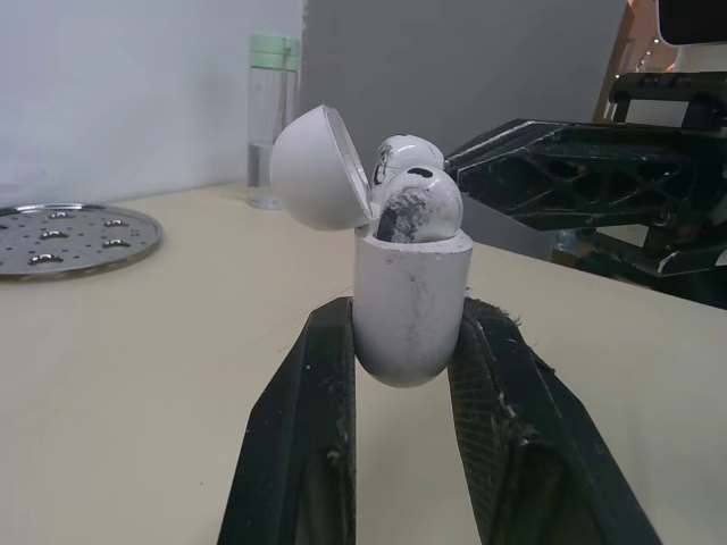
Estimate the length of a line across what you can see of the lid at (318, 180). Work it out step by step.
Real size ≈ 2.1 cm
Opposite edges: (292, 121), (340, 229)
Size in pixels = √((340 - 292)² + (229 - 121)²) = 118 px
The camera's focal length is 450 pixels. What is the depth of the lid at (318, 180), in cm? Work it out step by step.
Depth = focal length · real size / size in pixels = 450 · 2.1 / 118 = 8.0 cm
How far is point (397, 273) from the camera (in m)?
0.073
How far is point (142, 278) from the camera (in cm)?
41.5
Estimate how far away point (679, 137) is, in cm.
12.2
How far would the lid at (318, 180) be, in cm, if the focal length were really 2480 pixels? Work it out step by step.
Depth = focal length · real size / size in pixels = 2480 · 2.1 / 118 = 44.1 cm
